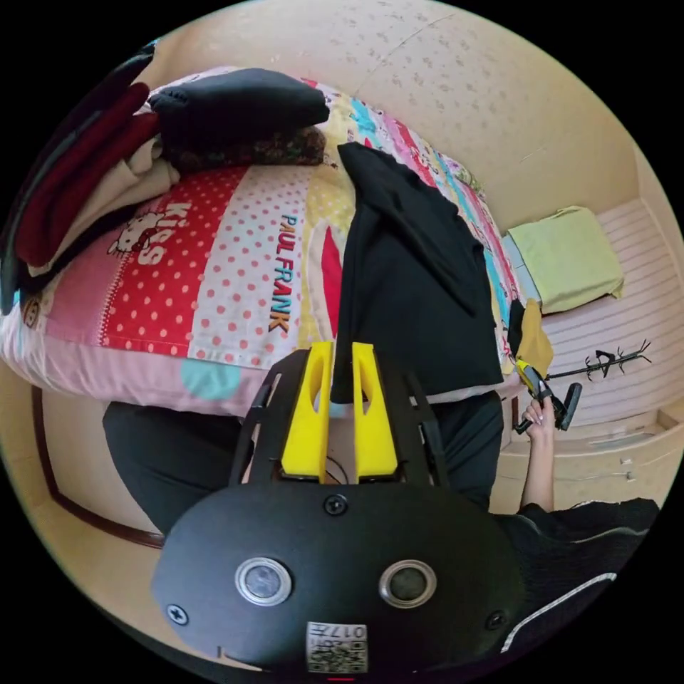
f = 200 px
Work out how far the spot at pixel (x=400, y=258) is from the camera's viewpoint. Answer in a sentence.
From the lens, the spot at pixel (x=400, y=258) is about 35.9 cm away.
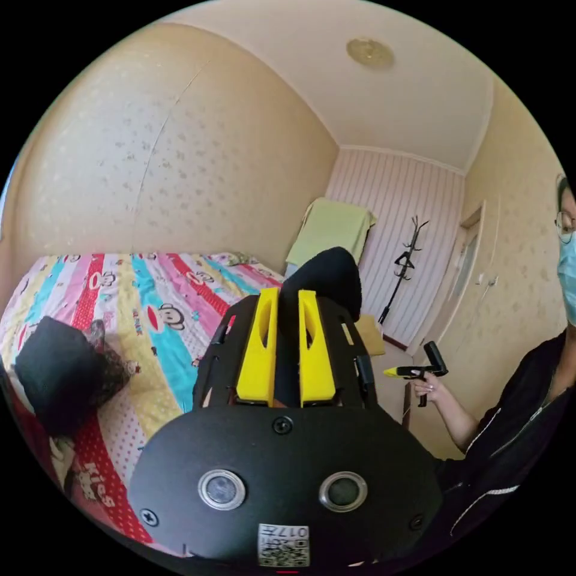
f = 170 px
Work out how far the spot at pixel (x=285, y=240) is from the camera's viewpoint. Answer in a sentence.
From the lens, the spot at pixel (x=285, y=240) is about 253.2 cm away.
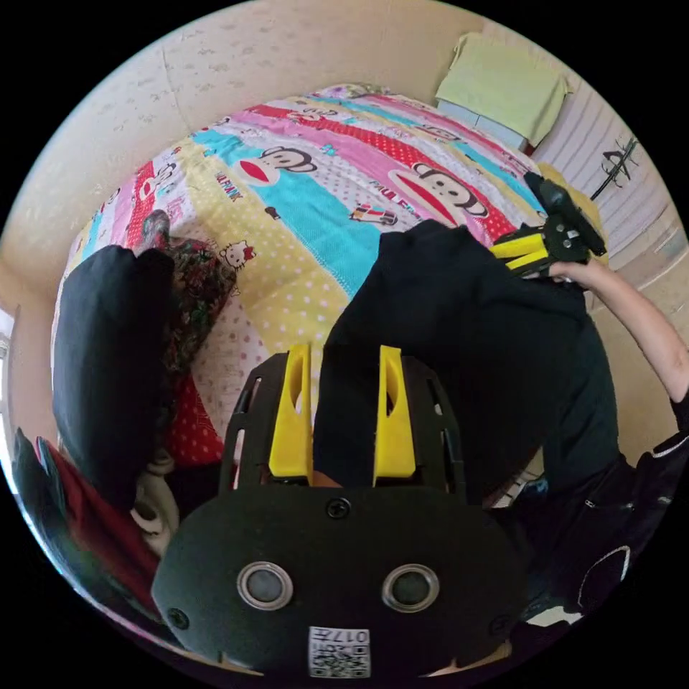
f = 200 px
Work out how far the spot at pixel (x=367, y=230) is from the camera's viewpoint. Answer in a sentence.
From the lens, the spot at pixel (x=367, y=230) is about 29.2 cm away.
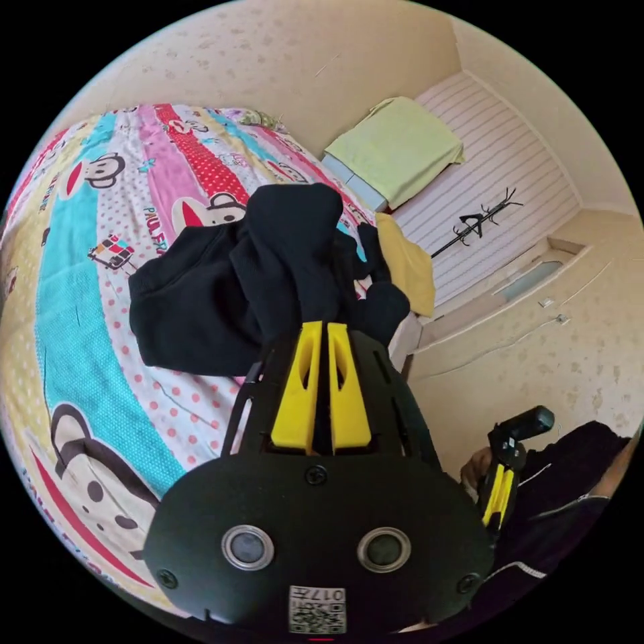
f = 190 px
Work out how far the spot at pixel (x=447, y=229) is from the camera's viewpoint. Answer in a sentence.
From the lens, the spot at pixel (x=447, y=229) is about 185.9 cm away.
